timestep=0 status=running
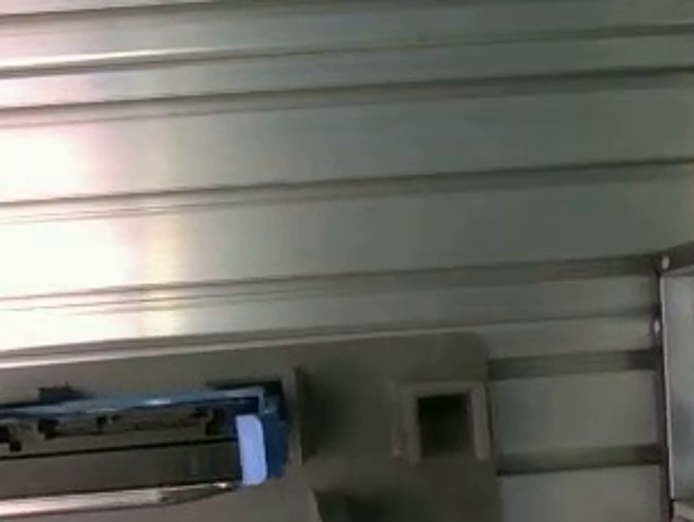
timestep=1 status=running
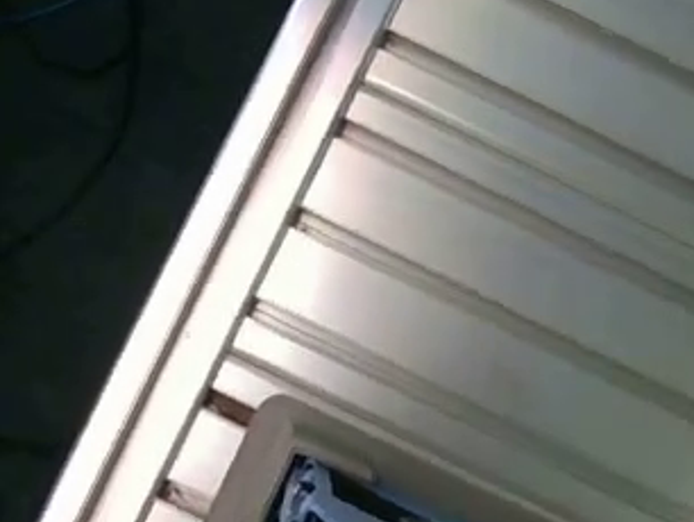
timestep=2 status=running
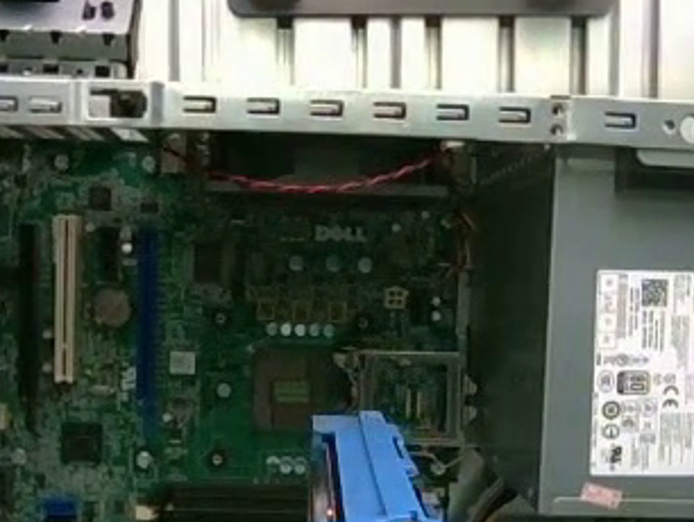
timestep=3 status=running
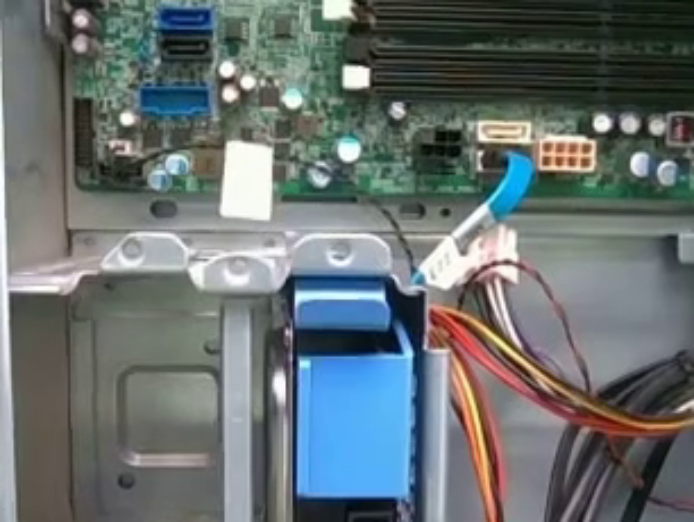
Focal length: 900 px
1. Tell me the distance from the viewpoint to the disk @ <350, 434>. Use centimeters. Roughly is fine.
16 cm
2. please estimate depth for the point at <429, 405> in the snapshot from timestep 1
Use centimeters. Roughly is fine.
35 cm
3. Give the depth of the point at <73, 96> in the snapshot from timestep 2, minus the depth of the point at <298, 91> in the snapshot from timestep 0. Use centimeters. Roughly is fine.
-7 cm
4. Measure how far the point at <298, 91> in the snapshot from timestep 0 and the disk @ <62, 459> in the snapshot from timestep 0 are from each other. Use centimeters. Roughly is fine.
21 cm
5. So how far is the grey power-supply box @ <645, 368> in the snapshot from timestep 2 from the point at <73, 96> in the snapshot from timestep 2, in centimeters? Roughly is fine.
23 cm
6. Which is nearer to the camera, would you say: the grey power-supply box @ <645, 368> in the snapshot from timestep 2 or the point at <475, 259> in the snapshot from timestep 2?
the grey power-supply box @ <645, 368> in the snapshot from timestep 2
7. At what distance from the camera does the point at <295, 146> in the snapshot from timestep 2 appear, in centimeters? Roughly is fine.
33 cm
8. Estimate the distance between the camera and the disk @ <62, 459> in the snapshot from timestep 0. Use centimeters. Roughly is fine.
21 cm
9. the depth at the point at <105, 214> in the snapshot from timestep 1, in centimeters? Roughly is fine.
115 cm
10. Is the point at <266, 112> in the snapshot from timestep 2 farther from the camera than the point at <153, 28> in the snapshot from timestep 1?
no
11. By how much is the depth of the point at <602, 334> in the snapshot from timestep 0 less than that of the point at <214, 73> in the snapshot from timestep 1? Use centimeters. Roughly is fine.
80 cm
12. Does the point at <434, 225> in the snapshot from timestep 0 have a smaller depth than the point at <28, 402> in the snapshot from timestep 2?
yes
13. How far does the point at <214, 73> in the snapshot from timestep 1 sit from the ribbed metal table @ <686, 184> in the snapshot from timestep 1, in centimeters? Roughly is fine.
90 cm
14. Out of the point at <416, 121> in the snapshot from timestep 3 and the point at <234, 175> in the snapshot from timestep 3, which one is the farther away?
the point at <416, 121> in the snapshot from timestep 3
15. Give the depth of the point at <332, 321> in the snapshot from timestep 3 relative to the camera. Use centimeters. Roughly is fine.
16 cm
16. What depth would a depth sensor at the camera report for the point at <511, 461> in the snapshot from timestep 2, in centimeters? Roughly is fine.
38 cm
